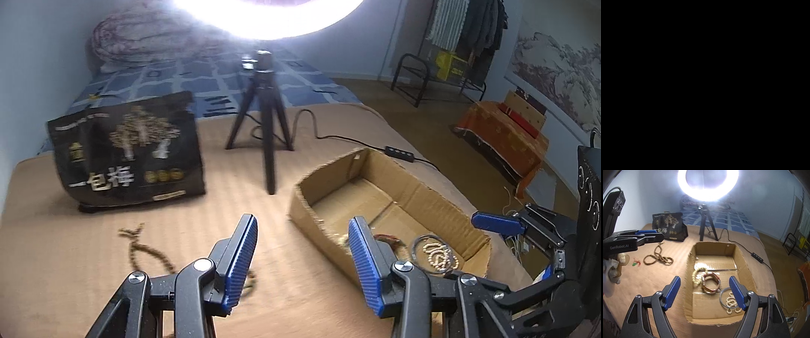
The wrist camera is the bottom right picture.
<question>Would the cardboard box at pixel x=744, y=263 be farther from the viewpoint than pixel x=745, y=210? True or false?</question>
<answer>False.</answer>
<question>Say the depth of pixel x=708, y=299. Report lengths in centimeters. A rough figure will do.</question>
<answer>Pixel x=708, y=299 sits 20 cm from the camera.</answer>
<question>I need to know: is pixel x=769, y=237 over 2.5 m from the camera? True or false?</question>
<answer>False.</answer>
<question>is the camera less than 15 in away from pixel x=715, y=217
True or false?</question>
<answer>False.</answer>
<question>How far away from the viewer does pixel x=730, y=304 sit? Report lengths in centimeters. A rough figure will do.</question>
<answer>Seen from the camera, pixel x=730, y=304 lies at a depth of 18 cm.</answer>
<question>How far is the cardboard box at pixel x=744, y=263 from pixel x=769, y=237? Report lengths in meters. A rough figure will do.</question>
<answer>A straight line from the cardboard box at pixel x=744, y=263 to pixel x=769, y=237 would be 1.73 m long.</answer>
